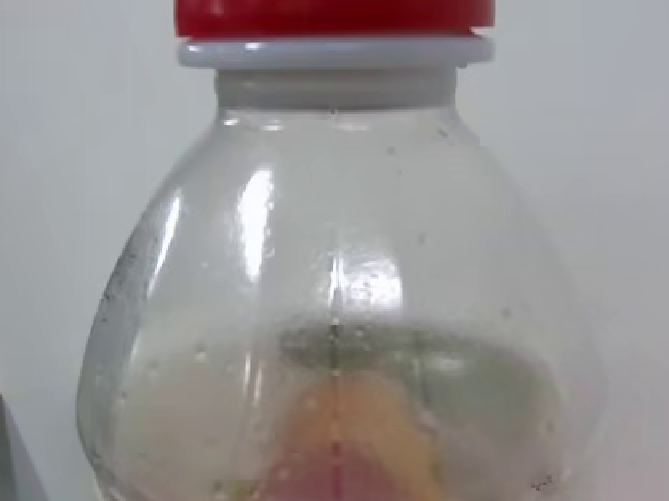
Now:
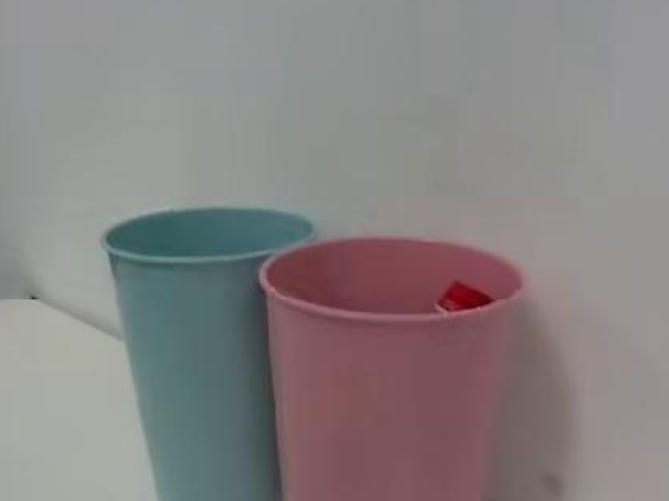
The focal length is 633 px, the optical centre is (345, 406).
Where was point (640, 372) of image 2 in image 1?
out of view
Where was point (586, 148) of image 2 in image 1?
out of view
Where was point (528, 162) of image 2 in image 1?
out of view
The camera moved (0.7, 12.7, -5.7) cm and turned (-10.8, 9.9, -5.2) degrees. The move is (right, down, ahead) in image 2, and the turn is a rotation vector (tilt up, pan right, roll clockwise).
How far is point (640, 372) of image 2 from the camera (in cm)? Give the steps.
Same point in image 1: out of view, so can't triangulate
Depth ≈ 41.3 cm
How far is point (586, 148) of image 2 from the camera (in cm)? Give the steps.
Same point in image 1: out of view, so can't triangulate
Depth ≈ 38.3 cm
